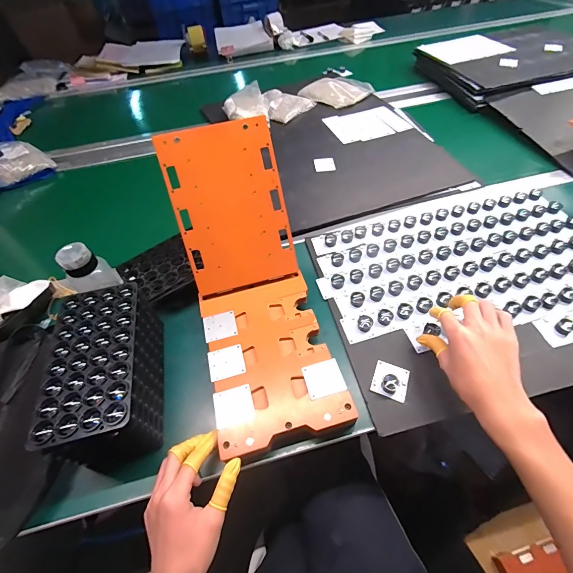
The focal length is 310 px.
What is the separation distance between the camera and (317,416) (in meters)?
0.379

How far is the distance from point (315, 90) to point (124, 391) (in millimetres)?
944

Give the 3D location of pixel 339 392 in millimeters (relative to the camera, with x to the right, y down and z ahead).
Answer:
(67, 134, 393)

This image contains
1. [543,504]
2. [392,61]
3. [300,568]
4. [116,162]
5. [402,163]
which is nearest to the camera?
[543,504]

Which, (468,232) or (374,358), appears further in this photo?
(468,232)

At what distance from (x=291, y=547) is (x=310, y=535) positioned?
0.122 feet

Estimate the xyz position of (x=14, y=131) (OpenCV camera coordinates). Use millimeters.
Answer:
(-826, -471, 947)

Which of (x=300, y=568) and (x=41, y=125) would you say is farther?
(x=41, y=125)

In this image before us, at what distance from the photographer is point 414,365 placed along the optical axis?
0.440 metres

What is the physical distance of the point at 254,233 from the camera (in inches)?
18.66

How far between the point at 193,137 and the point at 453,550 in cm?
97.3

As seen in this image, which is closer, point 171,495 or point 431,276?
point 171,495

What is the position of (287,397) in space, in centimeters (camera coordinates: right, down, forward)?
(0.1, 14.0, 39.5)

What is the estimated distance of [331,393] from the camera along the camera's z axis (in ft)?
1.292

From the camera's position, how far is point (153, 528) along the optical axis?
31.9 centimetres

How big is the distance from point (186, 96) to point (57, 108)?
0.961 meters

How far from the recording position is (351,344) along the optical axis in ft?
1.522

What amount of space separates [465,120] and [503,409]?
0.802 metres

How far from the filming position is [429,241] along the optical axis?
1.876 feet

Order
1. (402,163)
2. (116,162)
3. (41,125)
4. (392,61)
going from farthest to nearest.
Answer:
(392,61) > (41,125) > (116,162) > (402,163)

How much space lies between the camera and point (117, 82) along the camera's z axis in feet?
3.712

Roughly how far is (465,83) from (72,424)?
1142 millimetres

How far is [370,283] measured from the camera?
0.527 meters
